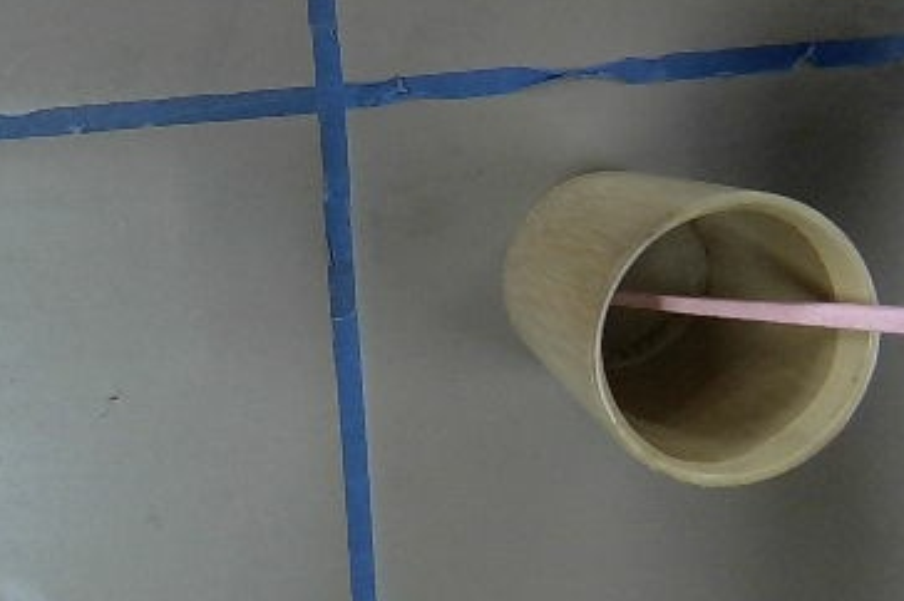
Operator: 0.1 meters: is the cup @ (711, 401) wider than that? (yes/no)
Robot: No
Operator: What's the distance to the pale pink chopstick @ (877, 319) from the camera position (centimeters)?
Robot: I'd estimate 30.9 centimeters.
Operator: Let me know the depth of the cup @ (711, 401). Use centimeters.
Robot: About 37.9 centimeters.
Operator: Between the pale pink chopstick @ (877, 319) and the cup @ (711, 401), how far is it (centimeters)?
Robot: Looks like 7.7 centimeters.
